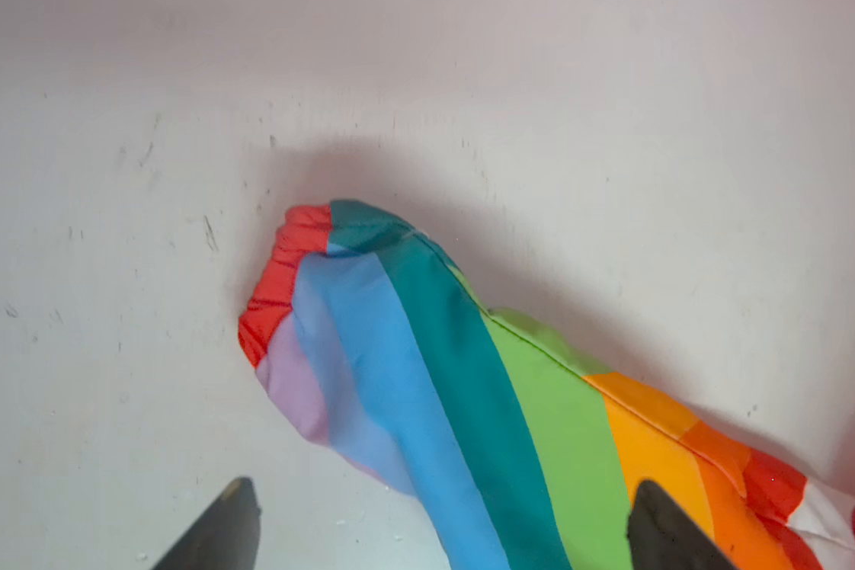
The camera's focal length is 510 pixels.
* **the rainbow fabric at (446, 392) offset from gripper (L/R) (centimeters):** right: 0.5
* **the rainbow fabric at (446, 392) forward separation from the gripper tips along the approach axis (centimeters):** 9.8
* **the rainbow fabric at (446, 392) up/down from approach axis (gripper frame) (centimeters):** down: 6.9
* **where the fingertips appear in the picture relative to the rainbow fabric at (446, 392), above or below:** below
